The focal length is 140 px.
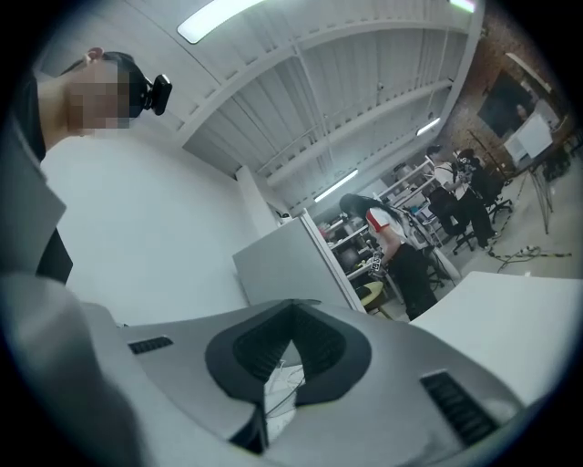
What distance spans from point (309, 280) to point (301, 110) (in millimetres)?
2039

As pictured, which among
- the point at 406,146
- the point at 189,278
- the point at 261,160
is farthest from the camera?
the point at 406,146

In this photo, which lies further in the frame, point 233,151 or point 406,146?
point 406,146

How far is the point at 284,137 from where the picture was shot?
1797mm

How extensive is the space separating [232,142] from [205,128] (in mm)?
398

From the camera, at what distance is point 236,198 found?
1.57 m

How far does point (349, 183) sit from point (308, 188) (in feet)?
4.26

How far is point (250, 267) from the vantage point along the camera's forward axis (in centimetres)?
80.9

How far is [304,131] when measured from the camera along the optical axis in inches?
72.64

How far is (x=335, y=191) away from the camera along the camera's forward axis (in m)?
3.79

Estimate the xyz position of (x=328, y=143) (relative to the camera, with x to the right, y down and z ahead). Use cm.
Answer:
(58.2, -138.1, 192.8)

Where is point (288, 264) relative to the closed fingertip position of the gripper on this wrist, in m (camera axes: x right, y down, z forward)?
(-0.011, 0.137, 0.649)

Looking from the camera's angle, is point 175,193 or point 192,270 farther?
point 175,193

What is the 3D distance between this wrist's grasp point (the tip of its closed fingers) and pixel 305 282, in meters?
0.65

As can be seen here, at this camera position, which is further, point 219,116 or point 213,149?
point 213,149

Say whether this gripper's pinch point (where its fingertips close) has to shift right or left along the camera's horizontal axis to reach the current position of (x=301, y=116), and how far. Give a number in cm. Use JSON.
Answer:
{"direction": "right", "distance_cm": 15.1}

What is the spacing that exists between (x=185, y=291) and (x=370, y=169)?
4.51 metres

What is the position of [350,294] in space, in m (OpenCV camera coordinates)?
(0.292, 0.314, 0.620)

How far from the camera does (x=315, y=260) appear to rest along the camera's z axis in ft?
2.36

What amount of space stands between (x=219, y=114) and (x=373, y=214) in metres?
1.83

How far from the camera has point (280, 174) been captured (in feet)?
7.56

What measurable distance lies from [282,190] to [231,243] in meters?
2.14

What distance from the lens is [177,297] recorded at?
504 millimetres

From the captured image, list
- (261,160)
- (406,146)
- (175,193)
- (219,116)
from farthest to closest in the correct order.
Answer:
(406,146) > (261,160) > (219,116) > (175,193)

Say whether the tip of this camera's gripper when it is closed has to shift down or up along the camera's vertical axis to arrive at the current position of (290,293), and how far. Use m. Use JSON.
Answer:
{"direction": "down", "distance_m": 0.290}

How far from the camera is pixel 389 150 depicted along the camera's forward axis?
302.0 centimetres

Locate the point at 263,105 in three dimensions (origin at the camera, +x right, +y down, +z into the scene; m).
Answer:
(-0.326, -1.471, 1.265)
